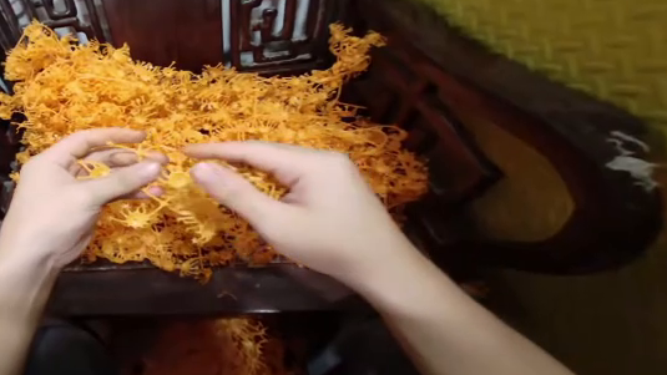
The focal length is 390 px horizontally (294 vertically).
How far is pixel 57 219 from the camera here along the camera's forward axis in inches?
7.86

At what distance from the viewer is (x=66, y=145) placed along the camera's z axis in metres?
0.224

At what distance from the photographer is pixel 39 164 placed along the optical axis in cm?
21.2

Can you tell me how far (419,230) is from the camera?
605 millimetres

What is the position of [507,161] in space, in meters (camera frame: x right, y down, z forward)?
(0.170, -0.041, 0.577)

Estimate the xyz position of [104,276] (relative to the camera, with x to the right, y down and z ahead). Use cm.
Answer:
(-28.6, 16.9, 47.6)

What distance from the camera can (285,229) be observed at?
8.61 inches

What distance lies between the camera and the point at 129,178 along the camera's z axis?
24.1cm

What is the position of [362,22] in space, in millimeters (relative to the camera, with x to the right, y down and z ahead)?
(41, -310, 627)

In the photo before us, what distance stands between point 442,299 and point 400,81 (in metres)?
0.424

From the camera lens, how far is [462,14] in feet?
1.865

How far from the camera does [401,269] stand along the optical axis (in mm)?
242

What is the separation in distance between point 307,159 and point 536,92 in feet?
0.952

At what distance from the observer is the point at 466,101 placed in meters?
0.497
